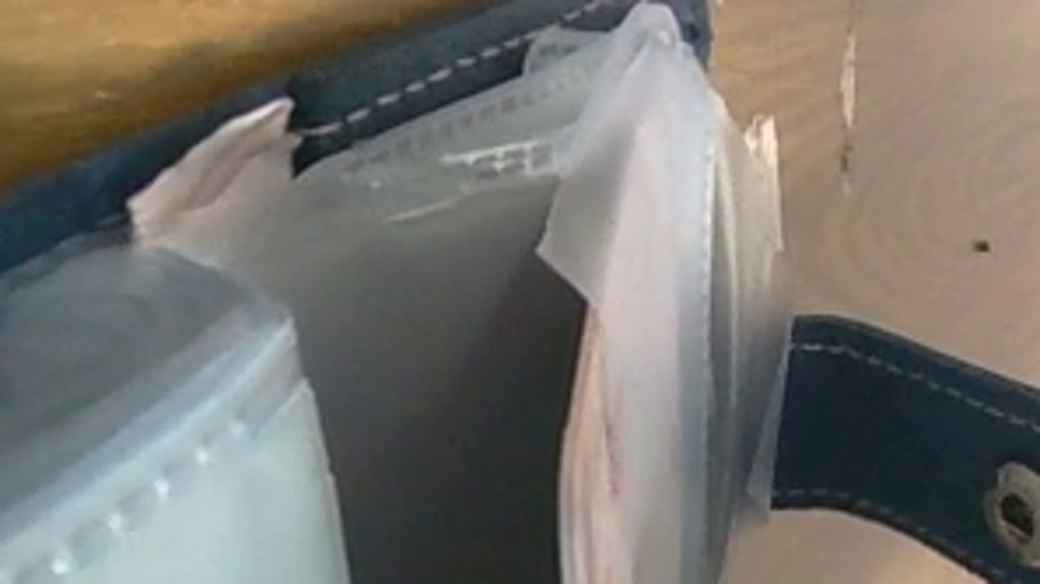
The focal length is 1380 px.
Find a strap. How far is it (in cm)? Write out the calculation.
Position in the image: (961, 456)
Opposite edges: (938, 551), (1007, 379)
Span in the image = √((1007 - 938)² + (551 - 379)²) = 185 px
True span ≈ 1.8 cm
Depth = focal length · true span / span in the image = 1380 · 1.8 / 185 = 13.4 cm
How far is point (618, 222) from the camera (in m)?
0.09
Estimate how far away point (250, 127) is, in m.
0.07
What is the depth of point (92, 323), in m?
0.06
